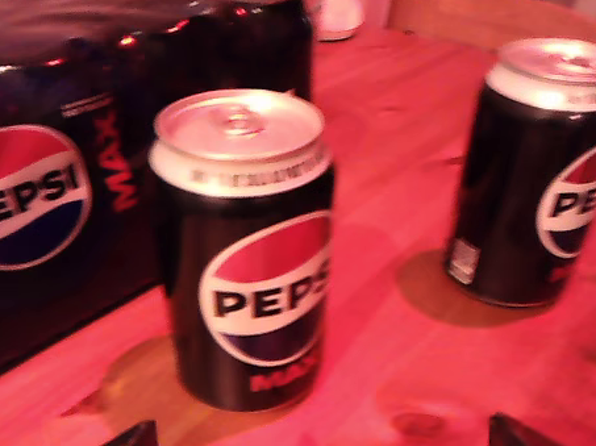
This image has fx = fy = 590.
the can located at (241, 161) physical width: 2.3 inches
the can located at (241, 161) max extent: 4.7 inches
